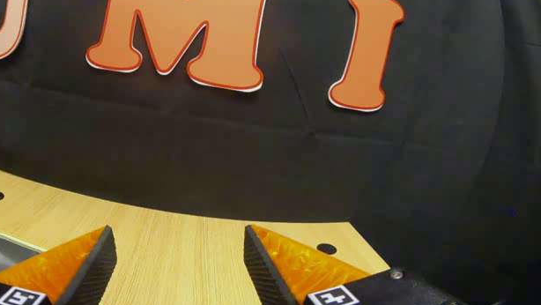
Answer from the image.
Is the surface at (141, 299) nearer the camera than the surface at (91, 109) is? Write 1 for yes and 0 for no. 1
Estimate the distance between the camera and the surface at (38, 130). approx. 0.464 m
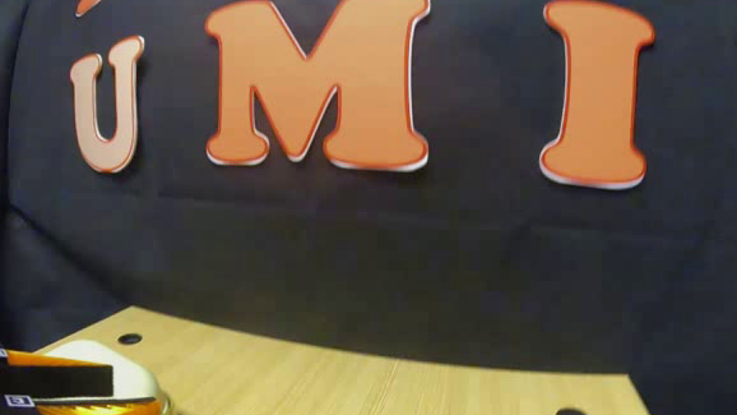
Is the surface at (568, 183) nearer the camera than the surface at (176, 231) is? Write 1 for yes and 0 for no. 1
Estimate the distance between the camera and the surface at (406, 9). approx. 0.504 m
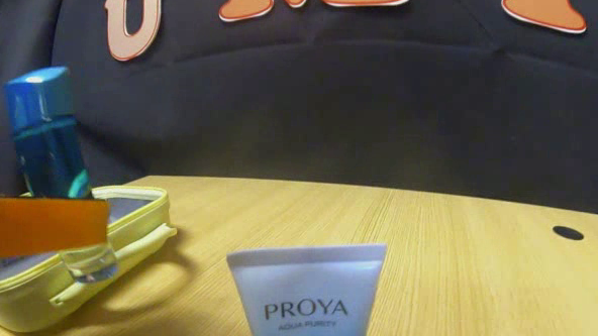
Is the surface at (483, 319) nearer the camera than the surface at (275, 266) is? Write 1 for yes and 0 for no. 0
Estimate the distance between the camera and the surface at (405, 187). approx. 0.577 m
